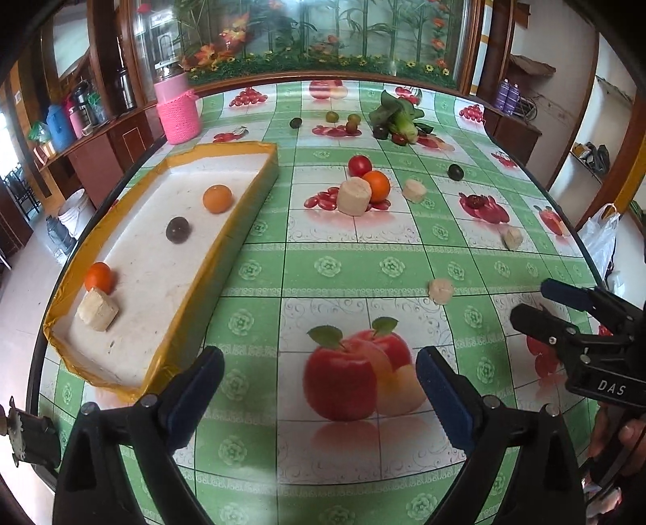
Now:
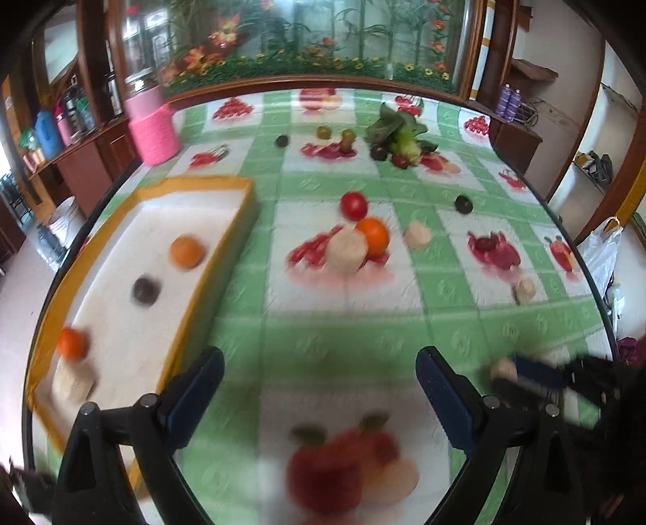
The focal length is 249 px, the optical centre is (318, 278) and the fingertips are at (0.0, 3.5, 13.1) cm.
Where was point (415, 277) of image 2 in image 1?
[413, 220]
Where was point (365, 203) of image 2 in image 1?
[370, 163]
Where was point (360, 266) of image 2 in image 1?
[366, 209]
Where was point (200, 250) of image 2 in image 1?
[229, 198]
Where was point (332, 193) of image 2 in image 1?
[341, 160]
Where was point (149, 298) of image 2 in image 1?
[182, 236]
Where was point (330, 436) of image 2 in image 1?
[344, 338]
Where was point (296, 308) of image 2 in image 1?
[313, 238]
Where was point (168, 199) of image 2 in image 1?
[196, 165]
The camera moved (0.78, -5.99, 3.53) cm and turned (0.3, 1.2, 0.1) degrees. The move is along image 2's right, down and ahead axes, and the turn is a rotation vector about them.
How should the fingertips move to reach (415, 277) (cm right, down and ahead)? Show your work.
Match in image 1: (413, 220)
Lens distortion: too large to triangulate
Depth by eye ≈ 21.7 cm
Right of the camera ≈ 8.9 cm
Down from the camera ≈ -0.1 cm
From the fingertips = (right, down, depth) − fingertips = (8.9, -0.1, 21.7) − (0.0, 3.5, 13.1) = (8.9, -3.6, 8.6) cm
Would the fingertips close on that exact spot? no
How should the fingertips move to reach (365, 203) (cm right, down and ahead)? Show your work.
Match in image 1: (370, 163)
Lens distortion: too large to triangulate
Depth by eye ≈ 24.1 cm
Right of the camera ≈ 4.8 cm
Down from the camera ≈ -7.6 cm
From the fingertips = (right, down, depth) − fingertips = (4.8, -7.6, 24.1) − (0.0, 3.5, 13.1) = (4.8, -11.1, 11.0) cm
Would the fingertips close on that exact spot? no
